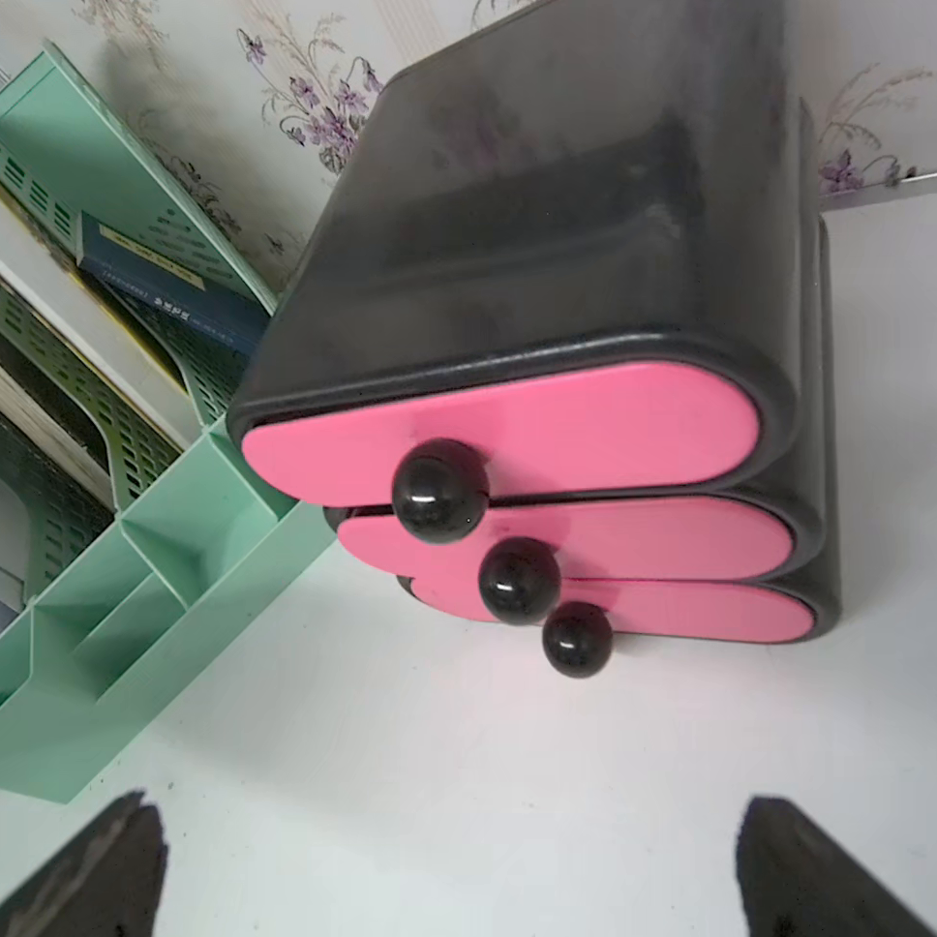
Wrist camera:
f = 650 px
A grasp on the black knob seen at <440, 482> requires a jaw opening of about 2.9 centimetres.
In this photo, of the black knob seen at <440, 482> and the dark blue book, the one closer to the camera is the black knob.
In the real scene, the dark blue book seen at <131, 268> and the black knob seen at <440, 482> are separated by 40.4 centimetres, point to point.
